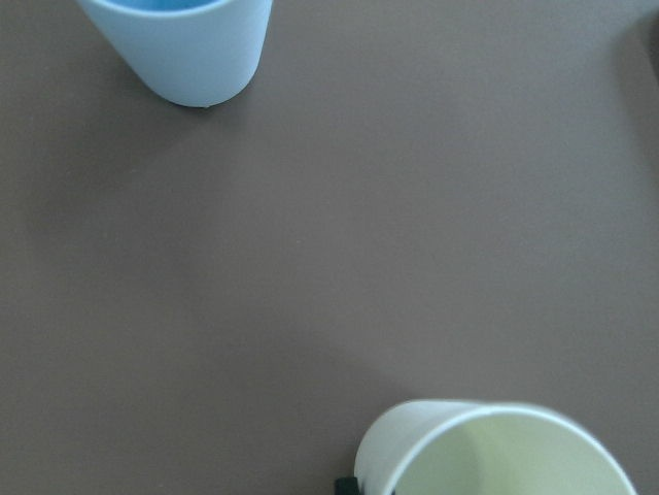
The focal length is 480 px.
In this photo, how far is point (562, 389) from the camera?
8.73 inches

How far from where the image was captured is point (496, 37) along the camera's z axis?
0.248 metres

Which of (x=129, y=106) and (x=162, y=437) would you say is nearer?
(x=162, y=437)

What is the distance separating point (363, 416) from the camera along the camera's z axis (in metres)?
0.209

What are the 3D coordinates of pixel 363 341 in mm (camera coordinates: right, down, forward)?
(15, 41, 214)

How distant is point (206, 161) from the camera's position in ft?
0.718

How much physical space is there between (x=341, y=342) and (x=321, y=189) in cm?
7.1

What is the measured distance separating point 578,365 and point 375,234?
0.113m

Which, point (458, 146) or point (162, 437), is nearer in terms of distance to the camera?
point (162, 437)

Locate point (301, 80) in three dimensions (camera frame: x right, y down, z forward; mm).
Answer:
(-14, -82, 231)

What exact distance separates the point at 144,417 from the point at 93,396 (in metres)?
0.023

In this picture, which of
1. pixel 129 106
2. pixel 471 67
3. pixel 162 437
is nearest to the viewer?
pixel 162 437

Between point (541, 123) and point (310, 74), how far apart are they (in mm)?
119

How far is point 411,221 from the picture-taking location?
22.6 cm

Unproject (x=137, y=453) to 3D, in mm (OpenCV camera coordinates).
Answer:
(-79, 83, 195)

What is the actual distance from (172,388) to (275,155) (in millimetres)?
112

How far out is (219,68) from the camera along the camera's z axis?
18.7 cm

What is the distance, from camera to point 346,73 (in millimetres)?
234

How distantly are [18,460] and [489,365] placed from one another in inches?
7.95

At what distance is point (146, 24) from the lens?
14.5 centimetres

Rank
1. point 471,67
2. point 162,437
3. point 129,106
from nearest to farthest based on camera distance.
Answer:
point 162,437
point 129,106
point 471,67

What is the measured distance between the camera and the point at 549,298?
0.228 meters

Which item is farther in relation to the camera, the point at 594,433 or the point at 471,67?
the point at 471,67
